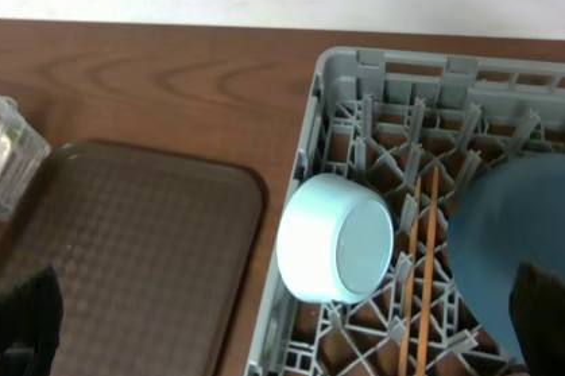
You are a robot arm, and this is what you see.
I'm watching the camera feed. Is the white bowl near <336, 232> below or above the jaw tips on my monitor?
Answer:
Above.
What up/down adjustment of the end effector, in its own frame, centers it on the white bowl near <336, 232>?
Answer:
Down by 14.3 cm.
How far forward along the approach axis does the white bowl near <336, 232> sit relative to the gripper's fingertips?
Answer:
About 21.9 cm.
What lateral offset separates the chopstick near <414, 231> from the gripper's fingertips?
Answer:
Right by 12.7 cm.
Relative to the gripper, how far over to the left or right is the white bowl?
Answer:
Right by 3.7 cm.
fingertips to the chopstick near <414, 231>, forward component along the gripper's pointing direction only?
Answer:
About 29.9 cm.
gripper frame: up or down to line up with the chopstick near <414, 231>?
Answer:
Down.
